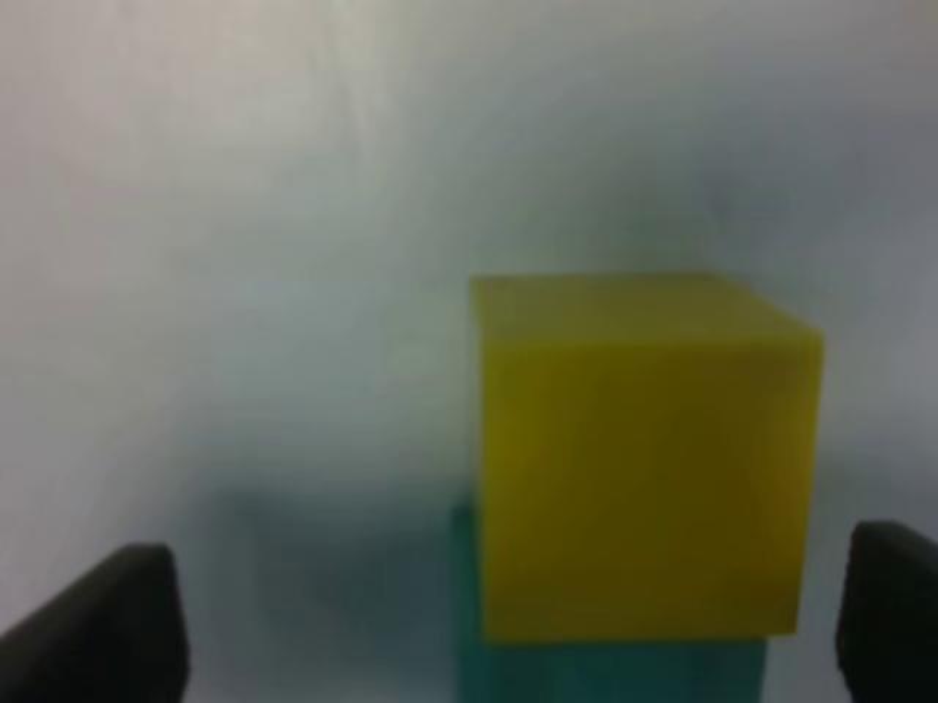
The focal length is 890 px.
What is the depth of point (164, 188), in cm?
12.5
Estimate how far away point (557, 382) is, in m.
0.101
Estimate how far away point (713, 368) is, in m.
0.103
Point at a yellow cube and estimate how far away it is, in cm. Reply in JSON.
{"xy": [638, 454], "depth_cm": 10.4}
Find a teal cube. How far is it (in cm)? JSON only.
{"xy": [616, 670], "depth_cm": 11.5}
